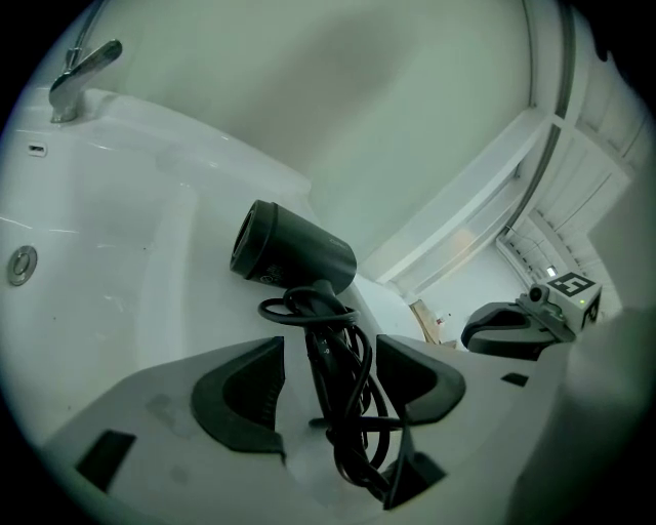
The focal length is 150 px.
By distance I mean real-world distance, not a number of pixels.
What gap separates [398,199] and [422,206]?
25.8 centimetres

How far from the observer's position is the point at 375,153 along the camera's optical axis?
0.483m

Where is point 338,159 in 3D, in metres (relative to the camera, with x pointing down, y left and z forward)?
(-0.342, -0.034, 0.462)

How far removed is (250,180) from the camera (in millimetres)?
280

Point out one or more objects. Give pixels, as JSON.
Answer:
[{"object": "hair dryer", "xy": [292, 251]}]

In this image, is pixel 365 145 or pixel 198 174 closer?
pixel 198 174

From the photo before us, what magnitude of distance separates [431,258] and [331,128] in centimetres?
173.0

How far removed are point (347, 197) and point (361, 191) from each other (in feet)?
0.208

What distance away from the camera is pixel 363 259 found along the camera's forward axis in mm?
1112

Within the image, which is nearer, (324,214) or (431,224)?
(324,214)

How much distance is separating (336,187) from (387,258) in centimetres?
63.7

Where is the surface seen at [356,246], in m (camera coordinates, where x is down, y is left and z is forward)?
(-0.093, -0.169, 0.937)

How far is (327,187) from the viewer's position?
1.763 ft

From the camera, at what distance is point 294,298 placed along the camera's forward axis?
0.126 m

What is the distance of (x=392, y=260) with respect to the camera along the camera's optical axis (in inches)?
38.76

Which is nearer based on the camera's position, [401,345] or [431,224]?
[401,345]

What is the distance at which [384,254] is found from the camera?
1.013 m

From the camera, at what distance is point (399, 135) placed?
44.3 centimetres
